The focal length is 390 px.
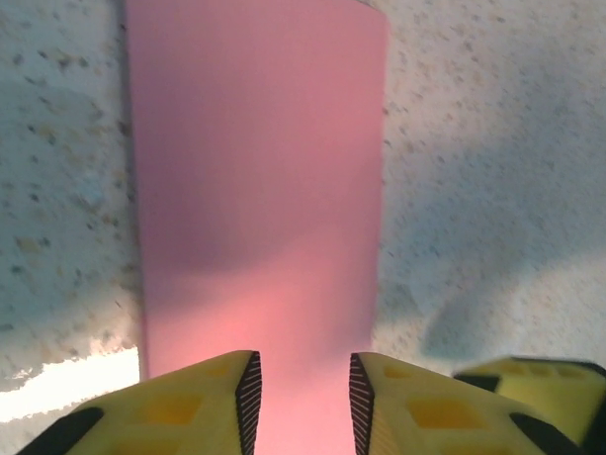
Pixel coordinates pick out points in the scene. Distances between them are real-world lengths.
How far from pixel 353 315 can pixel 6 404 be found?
11.9 cm

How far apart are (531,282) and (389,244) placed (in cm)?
14.6

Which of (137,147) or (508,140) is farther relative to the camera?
(508,140)

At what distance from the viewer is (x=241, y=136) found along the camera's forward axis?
4.75 inches

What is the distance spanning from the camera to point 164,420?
0.223 ft

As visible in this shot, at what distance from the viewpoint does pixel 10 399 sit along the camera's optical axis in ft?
0.32

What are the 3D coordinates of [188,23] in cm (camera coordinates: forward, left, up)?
(10.5, 3.2, 5.6)

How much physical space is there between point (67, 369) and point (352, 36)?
0.14 meters

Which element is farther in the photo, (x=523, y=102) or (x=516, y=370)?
(x=523, y=102)

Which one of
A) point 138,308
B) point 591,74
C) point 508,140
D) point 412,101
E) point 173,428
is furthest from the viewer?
point 591,74

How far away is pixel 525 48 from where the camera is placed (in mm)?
199

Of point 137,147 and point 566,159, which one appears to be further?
point 566,159

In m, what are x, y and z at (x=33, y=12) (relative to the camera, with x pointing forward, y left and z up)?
(0.086, 0.061, 0.049)

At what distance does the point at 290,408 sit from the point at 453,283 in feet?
0.35

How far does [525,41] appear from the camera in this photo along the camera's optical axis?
0.20 m

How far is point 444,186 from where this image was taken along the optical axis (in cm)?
18.3

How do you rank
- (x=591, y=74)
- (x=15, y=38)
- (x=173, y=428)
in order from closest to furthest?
(x=173, y=428), (x=15, y=38), (x=591, y=74)

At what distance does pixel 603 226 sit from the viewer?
12.17 inches

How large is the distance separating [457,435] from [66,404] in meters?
0.10

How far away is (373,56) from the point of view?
0.14 m

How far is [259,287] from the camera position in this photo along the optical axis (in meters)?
0.14

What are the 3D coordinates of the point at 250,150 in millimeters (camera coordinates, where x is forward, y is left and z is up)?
(123, 17, 25)

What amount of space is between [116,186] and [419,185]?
0.408ft
